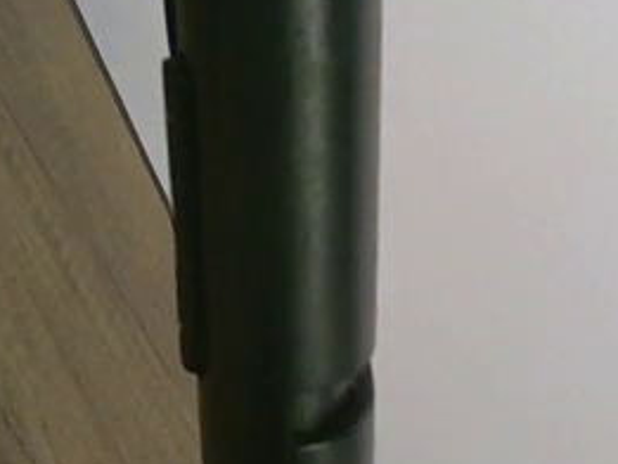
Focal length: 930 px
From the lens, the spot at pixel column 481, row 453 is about 52 cm away.
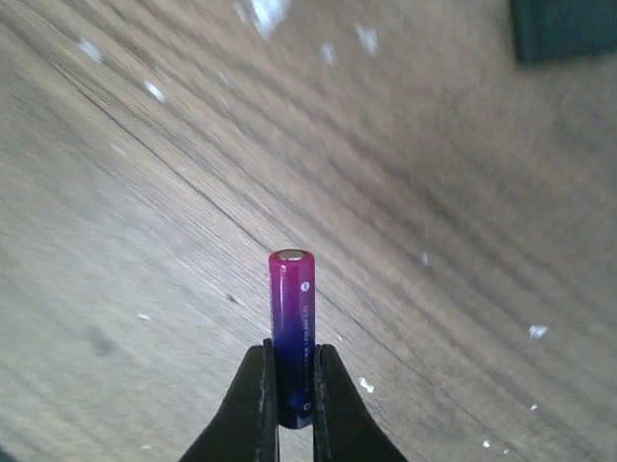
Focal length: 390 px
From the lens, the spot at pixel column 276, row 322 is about 9 cm away.
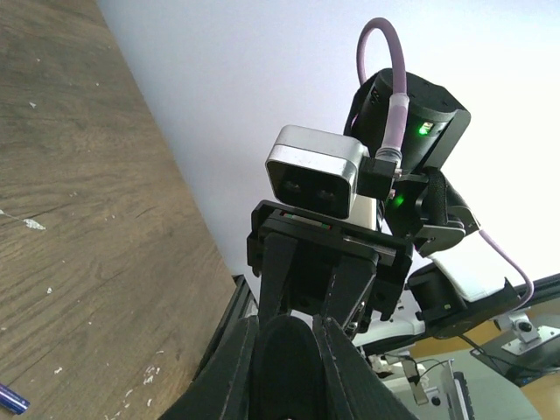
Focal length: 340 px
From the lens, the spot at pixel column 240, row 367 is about 7 cm away.
